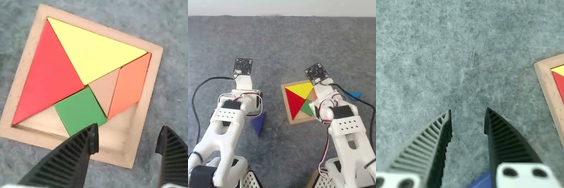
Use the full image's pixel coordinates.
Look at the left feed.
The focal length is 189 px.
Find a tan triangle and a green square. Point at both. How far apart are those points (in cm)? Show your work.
Tan triangle: at (105, 90), depth ≈ 17.8 cm
Green square: at (78, 109), depth ≈ 17.3 cm
Difference across the image ≈ 3.0 cm
Depth difference = 17.8 - 17.3 = 0.5 cm
Distance = √(difference across the image² + depth difference²) = √(3.0² + 0.5²) = 3.0 cm
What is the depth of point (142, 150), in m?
0.188
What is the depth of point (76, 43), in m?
0.181
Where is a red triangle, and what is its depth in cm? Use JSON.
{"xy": [47, 79], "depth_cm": 17.6}
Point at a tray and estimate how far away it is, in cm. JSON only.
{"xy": [152, 82], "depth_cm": 18.7}
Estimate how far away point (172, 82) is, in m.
0.197
